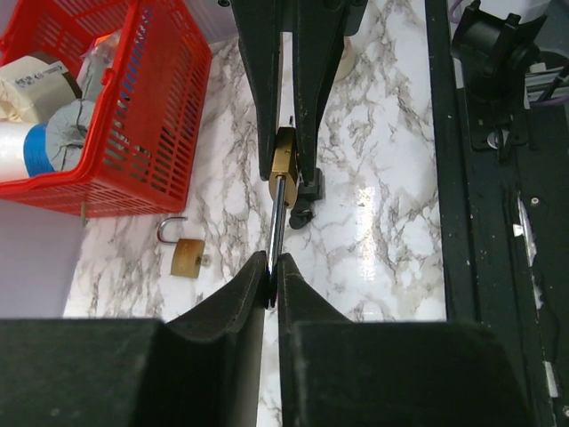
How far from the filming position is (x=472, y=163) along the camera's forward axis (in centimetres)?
49.0

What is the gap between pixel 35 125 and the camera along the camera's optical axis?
1.722 ft

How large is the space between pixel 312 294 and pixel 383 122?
0.52 m

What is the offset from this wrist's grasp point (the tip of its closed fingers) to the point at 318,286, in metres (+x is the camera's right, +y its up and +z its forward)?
(0.054, -0.084, 0.369)

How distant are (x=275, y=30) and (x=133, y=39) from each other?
18.88 inches

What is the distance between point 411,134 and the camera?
1.764ft

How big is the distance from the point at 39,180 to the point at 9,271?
28.7cm

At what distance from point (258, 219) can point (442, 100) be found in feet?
1.15

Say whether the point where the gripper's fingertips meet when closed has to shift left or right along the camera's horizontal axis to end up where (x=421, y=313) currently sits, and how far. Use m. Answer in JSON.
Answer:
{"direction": "right", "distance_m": 0.183}

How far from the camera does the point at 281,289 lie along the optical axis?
0.10 m

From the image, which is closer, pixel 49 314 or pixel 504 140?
pixel 504 140

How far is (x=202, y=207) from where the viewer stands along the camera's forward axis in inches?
25.47

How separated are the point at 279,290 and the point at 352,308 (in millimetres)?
410

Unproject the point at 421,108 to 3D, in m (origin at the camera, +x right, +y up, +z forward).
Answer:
(0.212, 0.171, 0.544)

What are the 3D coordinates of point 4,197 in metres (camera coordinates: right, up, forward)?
(-0.470, 0.033, 0.572)

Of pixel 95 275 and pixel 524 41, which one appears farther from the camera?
pixel 95 275

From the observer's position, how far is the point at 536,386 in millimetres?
386

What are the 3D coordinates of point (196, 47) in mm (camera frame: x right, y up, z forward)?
(-183, 346, 704)

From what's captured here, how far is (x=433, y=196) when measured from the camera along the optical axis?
1.625 ft

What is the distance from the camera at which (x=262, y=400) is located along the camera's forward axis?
0.11 m

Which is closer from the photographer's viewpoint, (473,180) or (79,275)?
(473,180)

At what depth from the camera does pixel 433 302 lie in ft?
1.49

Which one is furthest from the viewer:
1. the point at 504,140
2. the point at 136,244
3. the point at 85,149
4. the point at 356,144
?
the point at 136,244

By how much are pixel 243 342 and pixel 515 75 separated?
0.49m

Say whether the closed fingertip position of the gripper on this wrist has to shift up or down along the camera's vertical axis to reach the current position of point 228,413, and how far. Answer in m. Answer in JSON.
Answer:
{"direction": "down", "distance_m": 0.020}

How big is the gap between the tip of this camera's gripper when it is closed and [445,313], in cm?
37.7

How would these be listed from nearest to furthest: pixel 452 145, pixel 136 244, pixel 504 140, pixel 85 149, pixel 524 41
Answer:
pixel 524 41 < pixel 85 149 < pixel 504 140 < pixel 452 145 < pixel 136 244
